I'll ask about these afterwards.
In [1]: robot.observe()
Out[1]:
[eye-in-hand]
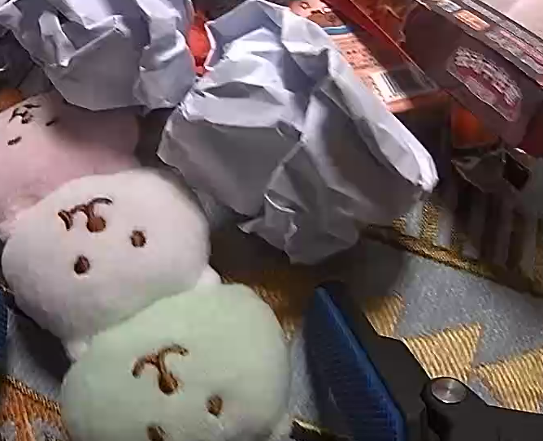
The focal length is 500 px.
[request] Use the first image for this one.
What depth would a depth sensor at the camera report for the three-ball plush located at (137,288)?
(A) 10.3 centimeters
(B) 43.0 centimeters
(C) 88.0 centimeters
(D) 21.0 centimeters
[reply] (A)
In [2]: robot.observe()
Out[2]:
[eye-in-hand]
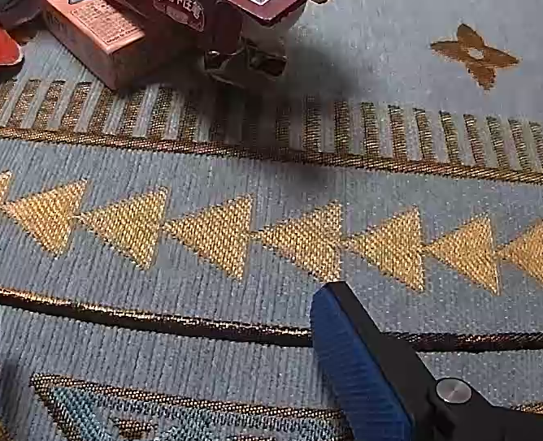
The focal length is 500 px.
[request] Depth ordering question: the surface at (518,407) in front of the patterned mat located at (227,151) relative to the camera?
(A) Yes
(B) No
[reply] (A)
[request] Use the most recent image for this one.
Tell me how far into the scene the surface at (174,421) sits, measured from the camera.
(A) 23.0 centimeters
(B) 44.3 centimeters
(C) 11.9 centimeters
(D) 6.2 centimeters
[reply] (C)
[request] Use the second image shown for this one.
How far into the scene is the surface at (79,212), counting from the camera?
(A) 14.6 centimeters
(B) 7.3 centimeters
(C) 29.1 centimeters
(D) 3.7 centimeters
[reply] (A)
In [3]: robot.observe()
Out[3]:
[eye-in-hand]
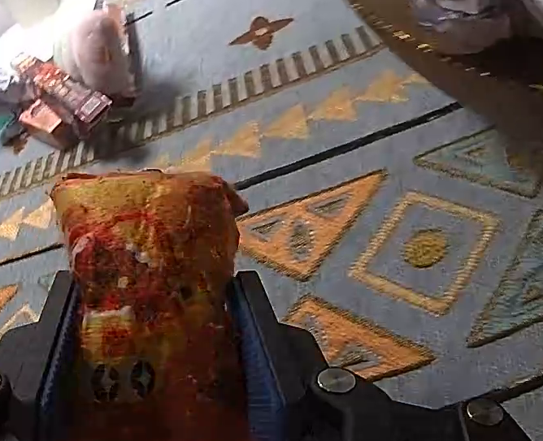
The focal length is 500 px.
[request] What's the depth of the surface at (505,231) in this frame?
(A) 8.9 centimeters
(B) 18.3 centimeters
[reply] (B)
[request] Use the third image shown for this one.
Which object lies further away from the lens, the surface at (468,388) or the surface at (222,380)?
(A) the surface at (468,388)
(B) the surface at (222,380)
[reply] (A)
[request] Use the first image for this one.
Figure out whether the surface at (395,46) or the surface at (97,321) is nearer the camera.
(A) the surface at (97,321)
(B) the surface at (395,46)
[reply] (A)
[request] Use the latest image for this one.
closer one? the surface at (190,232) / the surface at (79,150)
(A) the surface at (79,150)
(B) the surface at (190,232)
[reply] (B)
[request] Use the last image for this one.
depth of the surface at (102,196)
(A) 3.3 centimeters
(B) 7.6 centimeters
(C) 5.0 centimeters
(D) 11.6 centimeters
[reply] (D)
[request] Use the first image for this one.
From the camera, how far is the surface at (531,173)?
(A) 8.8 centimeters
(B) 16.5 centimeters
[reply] (B)
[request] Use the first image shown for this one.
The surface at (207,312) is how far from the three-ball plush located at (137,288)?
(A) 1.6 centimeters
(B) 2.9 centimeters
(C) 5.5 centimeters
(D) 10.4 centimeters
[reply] (A)
